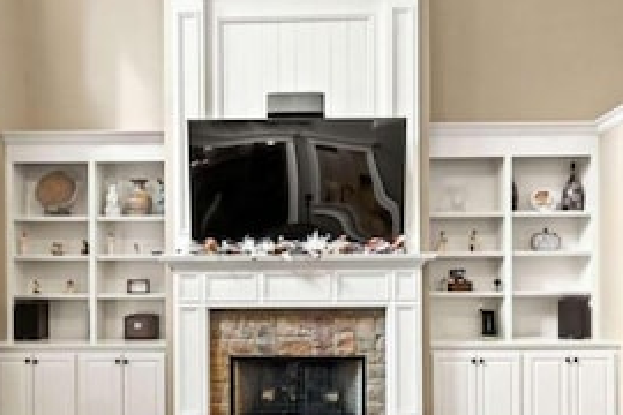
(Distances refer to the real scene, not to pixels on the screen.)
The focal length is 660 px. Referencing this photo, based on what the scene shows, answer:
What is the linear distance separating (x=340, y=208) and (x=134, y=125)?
2205 mm

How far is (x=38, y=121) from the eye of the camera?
6173mm

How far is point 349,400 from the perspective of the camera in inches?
203

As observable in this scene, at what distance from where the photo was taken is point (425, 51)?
5.59 m

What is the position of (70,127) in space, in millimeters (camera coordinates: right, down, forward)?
(-2196, -685, 6149)

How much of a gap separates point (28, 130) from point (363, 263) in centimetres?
333

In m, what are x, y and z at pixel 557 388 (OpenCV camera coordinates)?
(1.98, 1.47, 5.20)

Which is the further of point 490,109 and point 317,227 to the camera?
point 490,109

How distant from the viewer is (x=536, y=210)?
5749 mm

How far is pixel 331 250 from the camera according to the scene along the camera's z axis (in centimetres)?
507

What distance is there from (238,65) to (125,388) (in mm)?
2786

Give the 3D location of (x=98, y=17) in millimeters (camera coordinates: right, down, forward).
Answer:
(-1941, -1675, 6290)

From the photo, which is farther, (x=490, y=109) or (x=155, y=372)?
(x=490, y=109)

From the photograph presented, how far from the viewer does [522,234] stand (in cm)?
599

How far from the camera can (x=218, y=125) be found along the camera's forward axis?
204 inches

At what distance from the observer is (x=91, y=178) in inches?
226

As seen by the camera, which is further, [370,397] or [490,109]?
[490,109]

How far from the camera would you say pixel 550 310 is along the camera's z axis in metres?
5.89

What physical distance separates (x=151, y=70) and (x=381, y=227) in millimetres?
2640

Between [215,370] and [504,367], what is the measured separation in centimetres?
231

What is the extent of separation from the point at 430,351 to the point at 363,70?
92.0 inches
